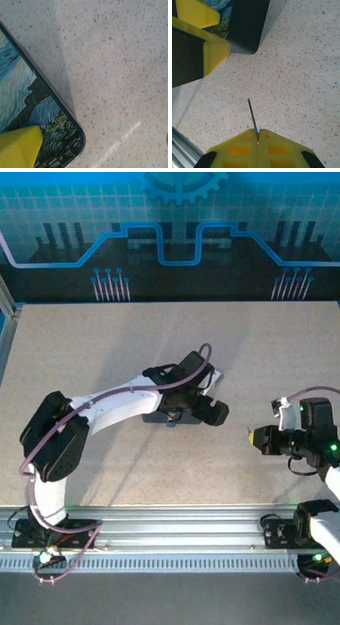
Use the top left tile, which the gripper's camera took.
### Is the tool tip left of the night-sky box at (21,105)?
No.

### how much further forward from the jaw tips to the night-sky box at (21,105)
0.008 m.

